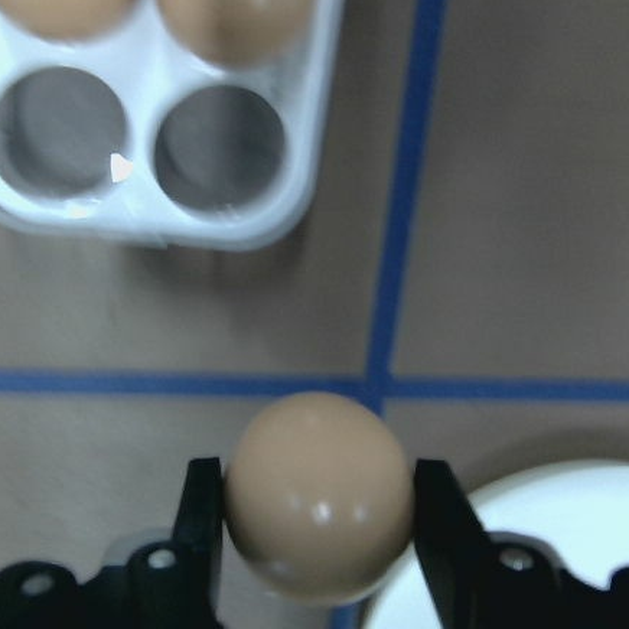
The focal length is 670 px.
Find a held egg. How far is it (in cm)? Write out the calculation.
Location: (319, 494)
Edge pixels: (225, 499), (413, 499)
Size in the image = 413 - 225 = 188 px
Real size ≈ 3.8 cm
Distance = focal length × real size / size in the image = 670 × 3.8 / 188 = 13.5 cm
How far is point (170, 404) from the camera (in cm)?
25.3
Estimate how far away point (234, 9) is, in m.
0.157
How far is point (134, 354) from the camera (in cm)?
24.6
